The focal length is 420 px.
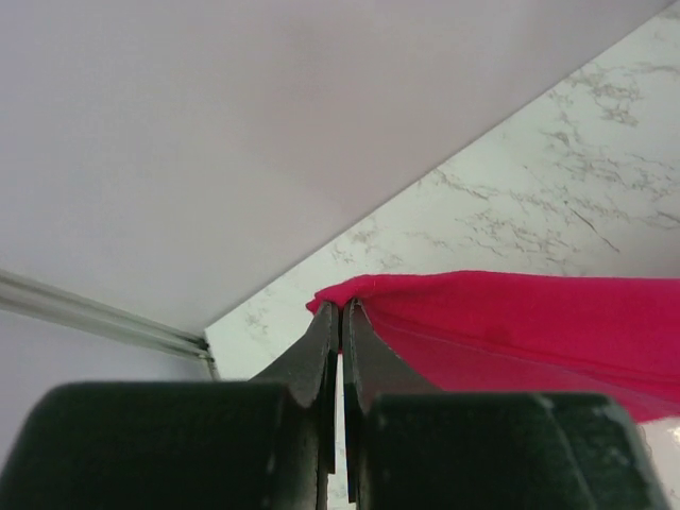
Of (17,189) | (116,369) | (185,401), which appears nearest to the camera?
(185,401)

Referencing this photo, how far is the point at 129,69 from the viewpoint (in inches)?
14.32

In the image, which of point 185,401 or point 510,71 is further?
point 510,71

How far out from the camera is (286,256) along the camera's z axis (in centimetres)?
68.6

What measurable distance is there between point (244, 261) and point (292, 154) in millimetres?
203

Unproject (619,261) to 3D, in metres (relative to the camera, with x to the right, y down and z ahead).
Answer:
(0.351, 0.007, 0.530)

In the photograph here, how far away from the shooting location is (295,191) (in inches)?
22.86

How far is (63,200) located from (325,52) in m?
0.31

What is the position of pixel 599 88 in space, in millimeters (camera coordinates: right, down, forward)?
(389, -258, 633)

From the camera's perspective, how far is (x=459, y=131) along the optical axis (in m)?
0.65

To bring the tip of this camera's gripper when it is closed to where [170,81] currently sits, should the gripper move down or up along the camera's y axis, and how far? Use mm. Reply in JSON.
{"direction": "up", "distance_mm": 183}

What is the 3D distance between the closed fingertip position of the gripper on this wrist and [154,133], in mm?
361

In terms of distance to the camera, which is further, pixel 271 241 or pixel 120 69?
pixel 271 241

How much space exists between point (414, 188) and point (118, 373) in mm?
514

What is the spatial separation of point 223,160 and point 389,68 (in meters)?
0.22

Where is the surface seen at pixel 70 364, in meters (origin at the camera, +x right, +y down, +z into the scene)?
(-0.331, 0.130, 0.495)

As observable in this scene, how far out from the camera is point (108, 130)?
15.55 inches

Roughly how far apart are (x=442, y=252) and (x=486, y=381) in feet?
1.57

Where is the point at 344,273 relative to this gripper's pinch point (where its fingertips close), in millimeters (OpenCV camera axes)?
(0, 9, 521)

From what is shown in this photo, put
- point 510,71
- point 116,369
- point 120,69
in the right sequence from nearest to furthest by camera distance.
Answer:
point 120,69, point 116,369, point 510,71

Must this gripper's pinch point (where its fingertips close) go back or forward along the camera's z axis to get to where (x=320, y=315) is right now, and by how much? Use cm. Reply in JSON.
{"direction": "back", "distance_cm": 2.3}

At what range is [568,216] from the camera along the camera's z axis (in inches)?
22.67

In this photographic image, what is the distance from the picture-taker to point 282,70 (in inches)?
17.02

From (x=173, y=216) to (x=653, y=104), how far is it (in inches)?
26.83

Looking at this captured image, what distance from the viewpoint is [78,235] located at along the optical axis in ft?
1.53

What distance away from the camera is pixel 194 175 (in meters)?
0.48

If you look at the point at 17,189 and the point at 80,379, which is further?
the point at 80,379
